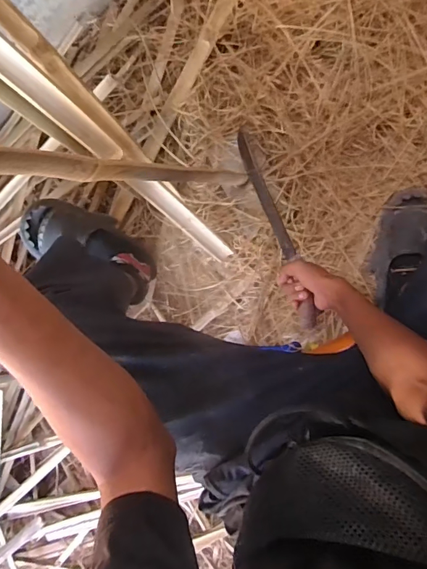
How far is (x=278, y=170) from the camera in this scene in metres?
0.848

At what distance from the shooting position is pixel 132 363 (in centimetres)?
52.1

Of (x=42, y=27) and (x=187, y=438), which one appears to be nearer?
(x=187, y=438)

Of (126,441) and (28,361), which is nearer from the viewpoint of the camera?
(28,361)

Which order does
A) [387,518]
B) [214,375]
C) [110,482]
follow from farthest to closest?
[214,375]
[110,482]
[387,518]

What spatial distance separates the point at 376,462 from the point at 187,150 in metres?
0.746

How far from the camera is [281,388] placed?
0.579 m

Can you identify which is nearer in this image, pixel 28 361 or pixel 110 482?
pixel 28 361

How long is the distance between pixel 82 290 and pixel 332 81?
0.599m

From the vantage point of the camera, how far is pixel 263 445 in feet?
1.745

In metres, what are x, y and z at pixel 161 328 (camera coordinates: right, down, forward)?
(-0.067, 0.056, 0.566)

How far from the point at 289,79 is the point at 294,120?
76 mm

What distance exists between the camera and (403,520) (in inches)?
10.17

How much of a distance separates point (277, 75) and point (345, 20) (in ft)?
0.469

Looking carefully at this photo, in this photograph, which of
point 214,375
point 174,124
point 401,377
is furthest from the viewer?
point 174,124

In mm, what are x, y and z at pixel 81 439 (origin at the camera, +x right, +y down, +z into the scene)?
(-114, 134, 379)

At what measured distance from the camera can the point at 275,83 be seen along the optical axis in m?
0.836

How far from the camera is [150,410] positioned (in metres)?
0.430

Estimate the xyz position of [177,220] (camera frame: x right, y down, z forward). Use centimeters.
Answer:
(-6.5, -11.6, 79.2)

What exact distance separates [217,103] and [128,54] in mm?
220

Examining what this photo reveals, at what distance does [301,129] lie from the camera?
0.835m

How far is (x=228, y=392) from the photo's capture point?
55.0 centimetres

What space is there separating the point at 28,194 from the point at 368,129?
0.713m
